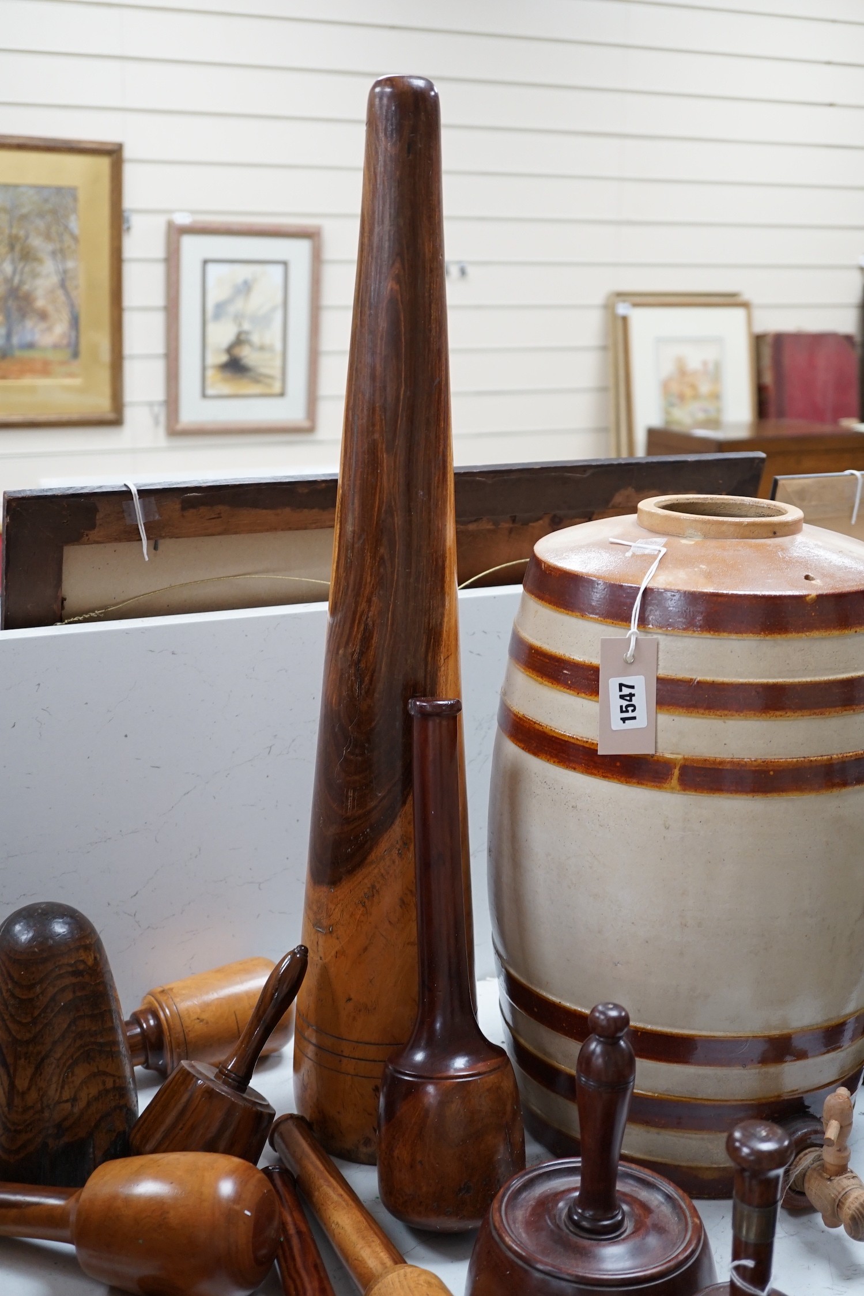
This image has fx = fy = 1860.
Input: Give me the range from the camera to point column 276, row 638. Tell me briefly.
Output: 1.33 m.
Input: Depth reading at the wooden pestle @ column 380, row 628? Tell me briefly.
Output: Depth: 1.12 m.
Input: How far is the turned wooden mallet @ column 444, row 1043 to point column 102, row 881? Tell me briefly.
Output: About 0.33 m apart.
Input: What depth does the camera see point column 102, row 881 at? Tell me briefly.
Output: Close to 1.31 m.
Input: Pick the nearer of the turned wooden mallet @ column 444, row 1043 and point column 237, row 711. Tell me briefly.
Output: That's the turned wooden mallet @ column 444, row 1043.
Input: Report the depth value at the auction tag. Tell me briefly.
Output: Approximately 1.06 m.
Input: What's the depth to point column 60, row 531? Tell me briefly.
Output: Roughly 1.24 m.
